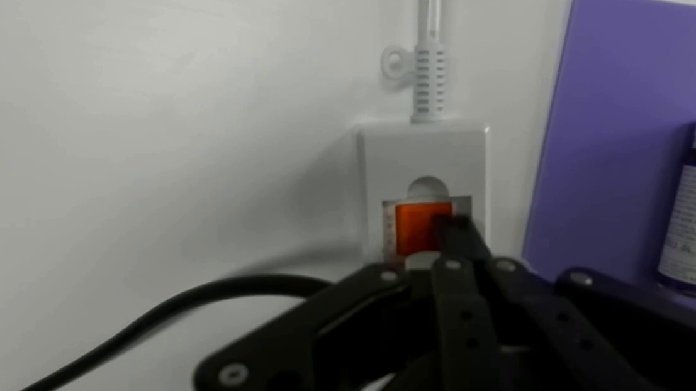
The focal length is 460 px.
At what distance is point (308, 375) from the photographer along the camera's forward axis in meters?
0.09

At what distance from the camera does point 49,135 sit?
0.20 m

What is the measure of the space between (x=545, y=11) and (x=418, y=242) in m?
0.11

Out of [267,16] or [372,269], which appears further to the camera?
[267,16]

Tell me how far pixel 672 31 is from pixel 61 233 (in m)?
0.28

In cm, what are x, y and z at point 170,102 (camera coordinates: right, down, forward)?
(-7.4, -3.9, 19.8)

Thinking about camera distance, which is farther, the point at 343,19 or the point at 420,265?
the point at 343,19

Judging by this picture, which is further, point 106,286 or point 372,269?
point 106,286

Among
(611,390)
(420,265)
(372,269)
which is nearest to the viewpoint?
(611,390)

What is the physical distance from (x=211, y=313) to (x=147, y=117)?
3.59 inches

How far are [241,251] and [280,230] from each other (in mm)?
20

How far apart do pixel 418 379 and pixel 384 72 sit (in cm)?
14.1

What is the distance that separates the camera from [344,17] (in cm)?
19.3

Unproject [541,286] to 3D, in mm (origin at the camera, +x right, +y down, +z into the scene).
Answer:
(50, 24, 117)

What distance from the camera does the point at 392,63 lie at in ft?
0.64

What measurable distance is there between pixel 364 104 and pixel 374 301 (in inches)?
4.35

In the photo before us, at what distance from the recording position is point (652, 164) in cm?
20.4

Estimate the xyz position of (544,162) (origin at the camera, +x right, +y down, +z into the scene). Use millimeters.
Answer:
(88, -15, 204)

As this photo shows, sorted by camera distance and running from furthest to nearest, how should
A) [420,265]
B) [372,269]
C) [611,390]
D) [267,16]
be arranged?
[267,16] > [420,265] > [372,269] > [611,390]

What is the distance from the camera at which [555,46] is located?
19.6cm

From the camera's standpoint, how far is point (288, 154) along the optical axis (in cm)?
20.2

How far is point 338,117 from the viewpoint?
200mm

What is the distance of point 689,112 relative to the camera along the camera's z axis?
201 millimetres
